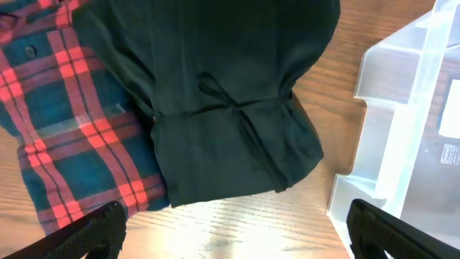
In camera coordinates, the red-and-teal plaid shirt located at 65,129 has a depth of 25 cm.
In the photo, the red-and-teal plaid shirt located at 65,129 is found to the left of the gripper.
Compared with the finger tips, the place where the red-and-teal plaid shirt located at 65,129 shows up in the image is higher.
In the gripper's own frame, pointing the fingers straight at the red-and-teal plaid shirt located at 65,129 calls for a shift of 18 cm to the left and 4 cm down.
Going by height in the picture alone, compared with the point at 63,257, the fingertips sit higher.
